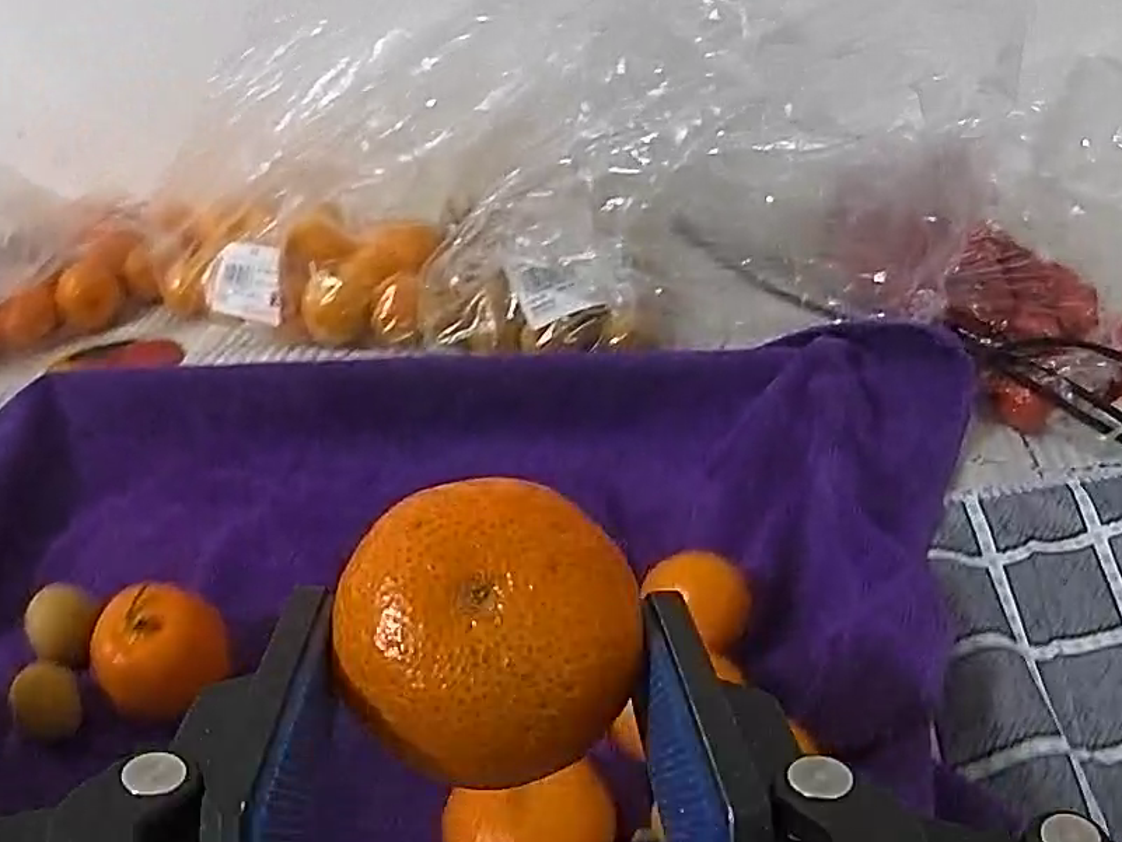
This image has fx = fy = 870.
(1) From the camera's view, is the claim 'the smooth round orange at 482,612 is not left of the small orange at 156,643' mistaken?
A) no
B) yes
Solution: A)
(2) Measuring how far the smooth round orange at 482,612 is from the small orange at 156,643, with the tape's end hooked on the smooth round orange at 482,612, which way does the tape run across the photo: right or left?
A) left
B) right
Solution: A)
